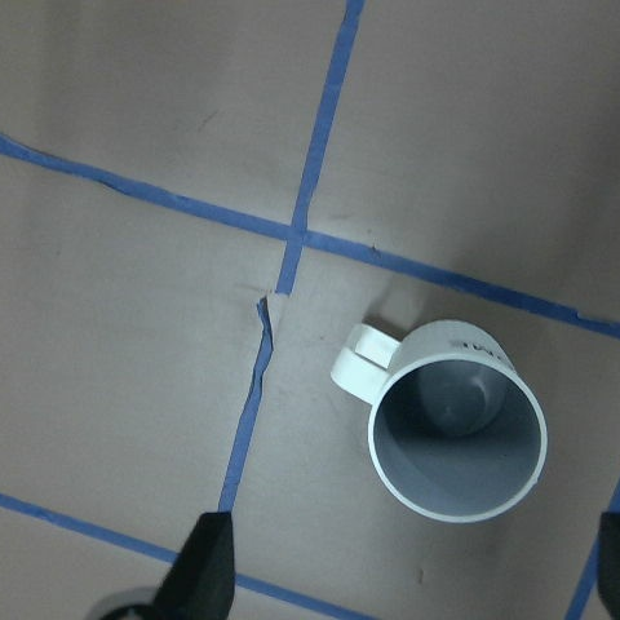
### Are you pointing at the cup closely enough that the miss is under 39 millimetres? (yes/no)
no

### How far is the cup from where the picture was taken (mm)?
The range from the camera to the cup is 372 millimetres.

